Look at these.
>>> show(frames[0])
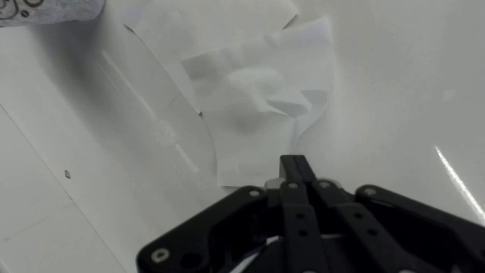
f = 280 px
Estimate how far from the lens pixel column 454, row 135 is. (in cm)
18.3 cm

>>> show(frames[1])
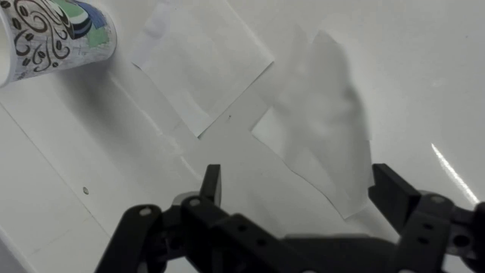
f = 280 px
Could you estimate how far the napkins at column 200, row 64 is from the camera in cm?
28.6 cm

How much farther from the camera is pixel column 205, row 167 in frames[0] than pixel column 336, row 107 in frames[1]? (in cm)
4.2 cm

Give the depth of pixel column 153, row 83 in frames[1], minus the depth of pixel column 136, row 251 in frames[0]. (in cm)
-6.3 cm

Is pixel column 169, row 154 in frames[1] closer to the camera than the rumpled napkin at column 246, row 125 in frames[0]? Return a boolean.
false

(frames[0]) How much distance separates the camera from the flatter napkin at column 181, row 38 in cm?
25.0 cm

